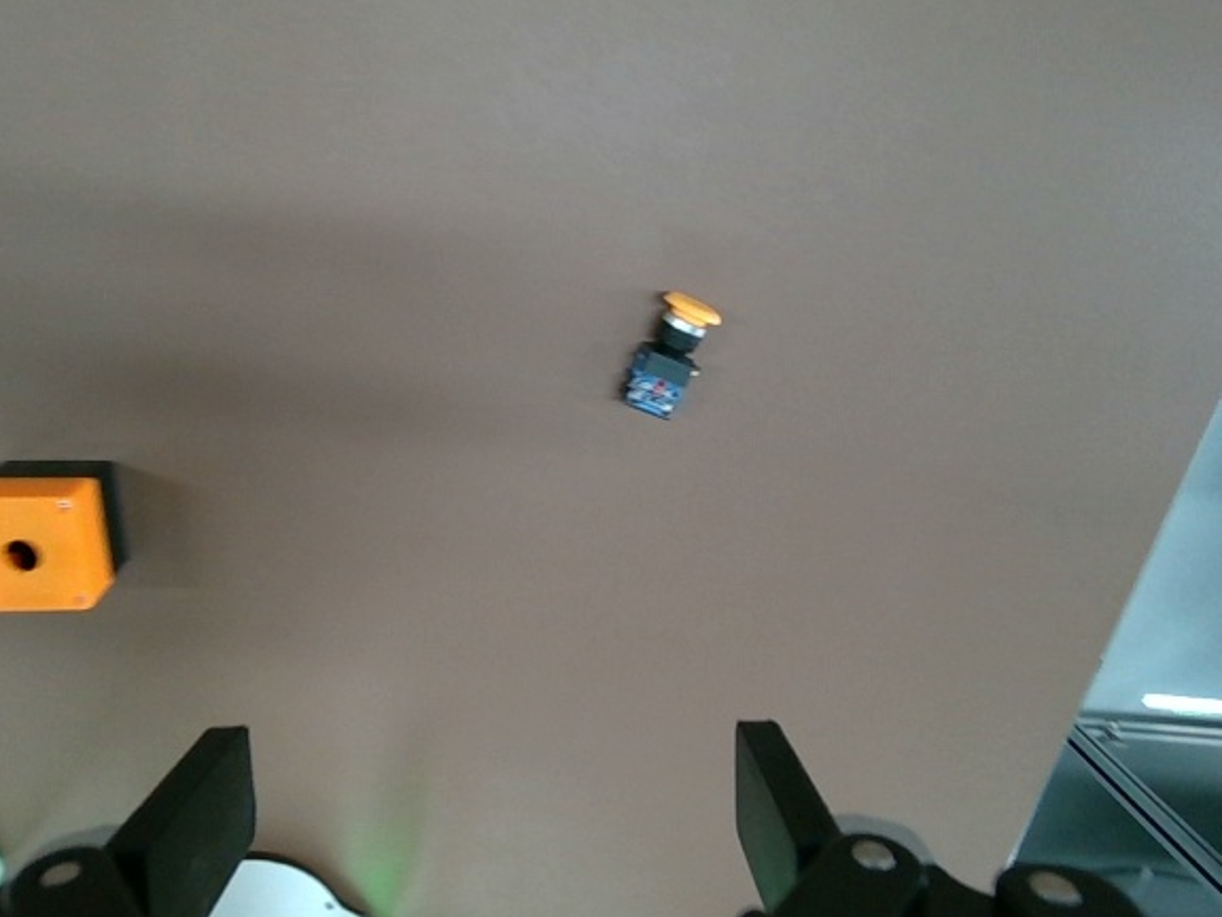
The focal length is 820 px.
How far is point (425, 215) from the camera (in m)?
0.51
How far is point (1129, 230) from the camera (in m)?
0.56
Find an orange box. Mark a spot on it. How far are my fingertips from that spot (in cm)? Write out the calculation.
Where the fingertips would meet: at (493, 737), depth ≈ 16.4 cm
Orange box: at (30, 535), depth ≈ 49.3 cm
Ahead = object depth − fingertip depth = 49.3 − 16.4 = 32.9 cm
Right of the fingertips ≈ -30.2 cm
Down from the fingertips ≈ -0.1 cm
Distance = √(ahead² + right² + down²) = √(32.9² + (-30.2)² + (-0.1)²) = 44.7 cm
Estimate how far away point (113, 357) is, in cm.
52.4
